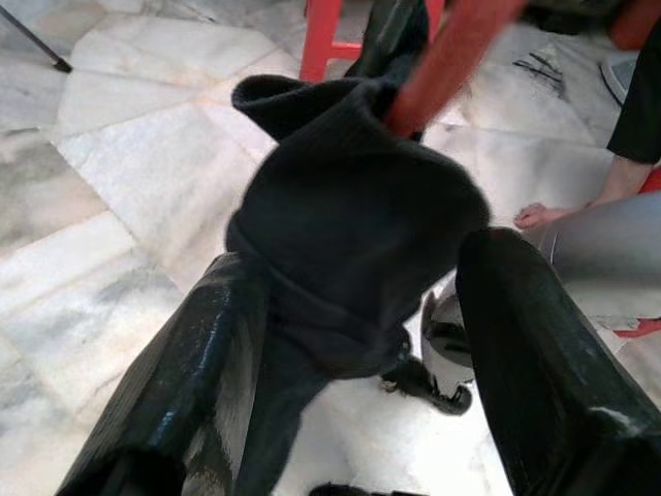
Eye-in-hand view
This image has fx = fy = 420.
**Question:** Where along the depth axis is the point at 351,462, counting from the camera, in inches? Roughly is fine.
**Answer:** ~27 inches

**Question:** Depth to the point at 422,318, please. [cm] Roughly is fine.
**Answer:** ~51 centimetres

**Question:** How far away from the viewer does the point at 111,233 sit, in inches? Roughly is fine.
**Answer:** ~33 inches

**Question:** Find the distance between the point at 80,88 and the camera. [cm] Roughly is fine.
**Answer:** ~98 centimetres

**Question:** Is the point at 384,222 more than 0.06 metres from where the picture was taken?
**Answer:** yes

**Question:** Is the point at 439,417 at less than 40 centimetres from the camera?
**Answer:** no

